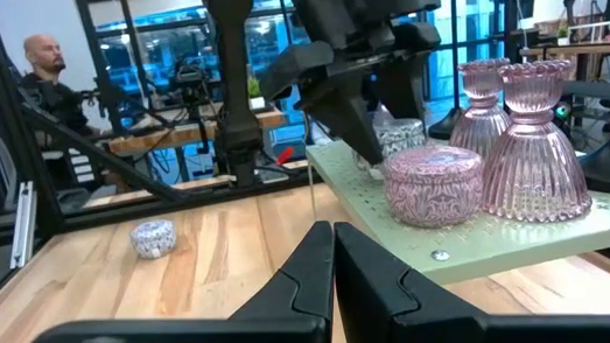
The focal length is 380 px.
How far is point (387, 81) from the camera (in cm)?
34.9
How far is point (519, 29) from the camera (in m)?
3.599
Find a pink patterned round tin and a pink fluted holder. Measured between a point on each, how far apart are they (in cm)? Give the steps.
Pink patterned round tin: at (430, 173), depth: about 22.7 cm
Pink fluted holder: at (534, 180), depth: about 23.0 cm
Difference across the image: about 6.6 cm
Depth difference = 23.0 - 22.7 = 0.3 cm
Distance = sqrt(difference across the image^2 + depth difference^2) = sqrt(6.6^2 + 0.3^2) = 6.6 cm
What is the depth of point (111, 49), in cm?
337.8
